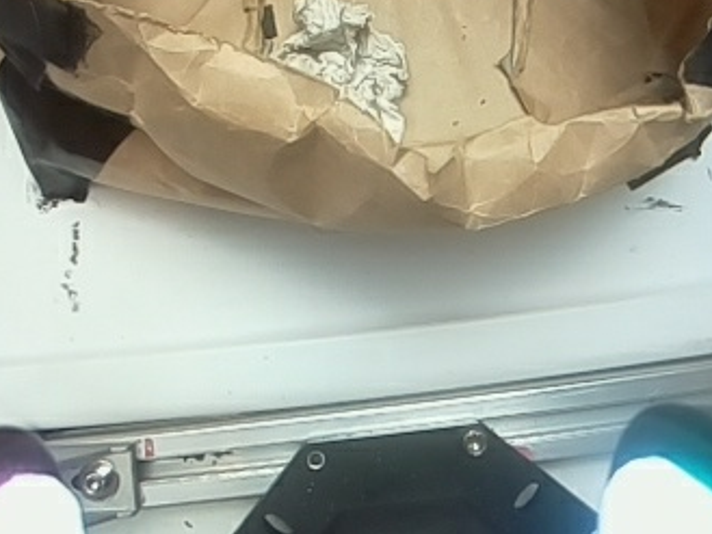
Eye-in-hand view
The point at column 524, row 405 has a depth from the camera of 0.295 meters.
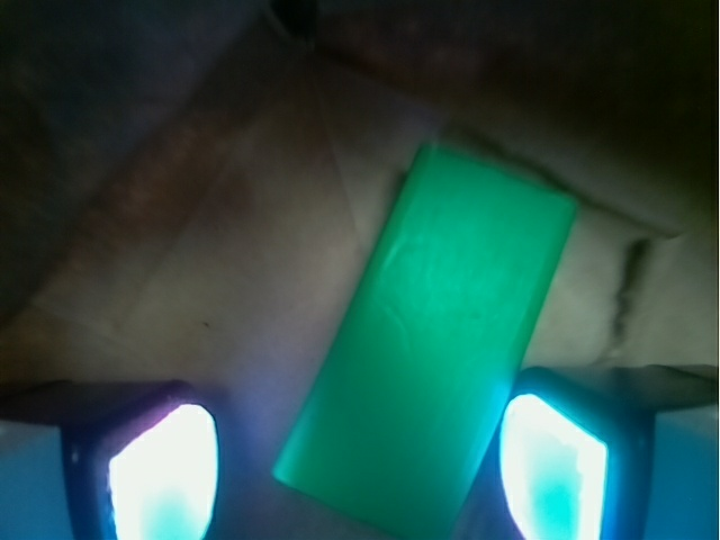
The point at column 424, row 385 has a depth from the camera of 0.081 meters.
